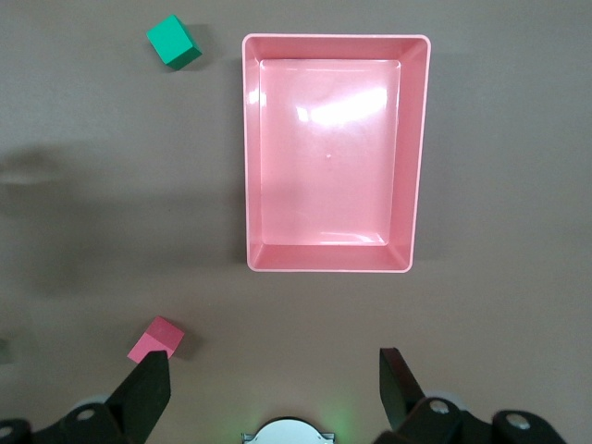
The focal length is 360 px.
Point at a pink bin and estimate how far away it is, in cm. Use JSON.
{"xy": [327, 263], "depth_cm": 54.8}
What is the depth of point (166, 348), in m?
0.601
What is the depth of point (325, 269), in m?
0.527
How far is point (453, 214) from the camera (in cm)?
60.2
